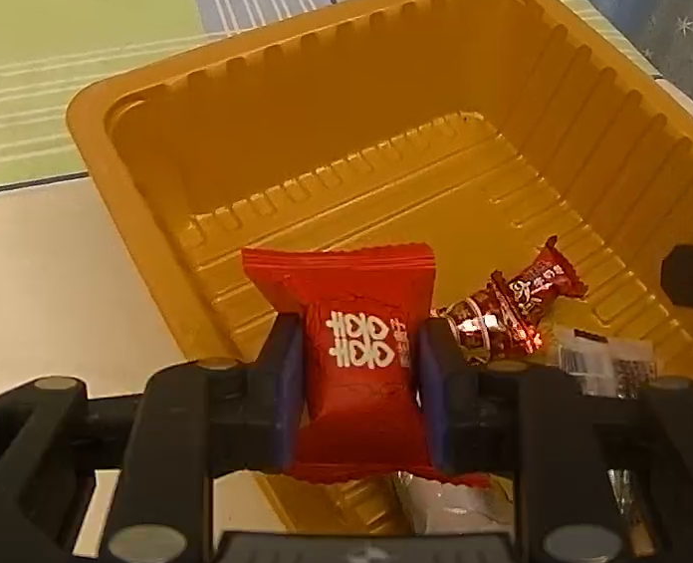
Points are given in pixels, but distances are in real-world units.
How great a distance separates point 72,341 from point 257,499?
3.57 inches

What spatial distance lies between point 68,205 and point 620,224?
23.5 centimetres

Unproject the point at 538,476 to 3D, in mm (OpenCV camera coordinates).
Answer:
(20, 22, 77)

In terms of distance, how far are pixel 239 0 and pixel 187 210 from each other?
0.146 meters

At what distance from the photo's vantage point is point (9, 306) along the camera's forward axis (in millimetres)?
271

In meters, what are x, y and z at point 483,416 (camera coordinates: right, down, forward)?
(0.019, 0.020, 0.104)

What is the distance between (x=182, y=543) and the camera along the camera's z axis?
0.066 metres

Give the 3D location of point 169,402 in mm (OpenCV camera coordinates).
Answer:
(-23, 16, 94)

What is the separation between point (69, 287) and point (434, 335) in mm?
189

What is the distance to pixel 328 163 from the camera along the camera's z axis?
0.321m

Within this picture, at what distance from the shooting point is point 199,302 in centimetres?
20.8

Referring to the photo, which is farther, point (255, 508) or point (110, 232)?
point (110, 232)

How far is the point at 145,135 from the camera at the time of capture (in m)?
0.262

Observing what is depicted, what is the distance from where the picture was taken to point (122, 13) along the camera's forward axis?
36.2cm

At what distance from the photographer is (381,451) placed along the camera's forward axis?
0.470 ft

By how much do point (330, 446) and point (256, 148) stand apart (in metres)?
0.177

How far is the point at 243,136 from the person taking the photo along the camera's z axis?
0.943 ft

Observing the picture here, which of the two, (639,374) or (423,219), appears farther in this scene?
(423,219)

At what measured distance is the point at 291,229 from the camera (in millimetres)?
303

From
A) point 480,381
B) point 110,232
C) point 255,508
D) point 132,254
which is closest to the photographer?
point 480,381

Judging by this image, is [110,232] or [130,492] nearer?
[130,492]

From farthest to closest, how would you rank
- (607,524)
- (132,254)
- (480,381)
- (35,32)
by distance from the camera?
(35,32) → (132,254) → (480,381) → (607,524)

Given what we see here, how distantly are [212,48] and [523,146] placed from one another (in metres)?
0.151
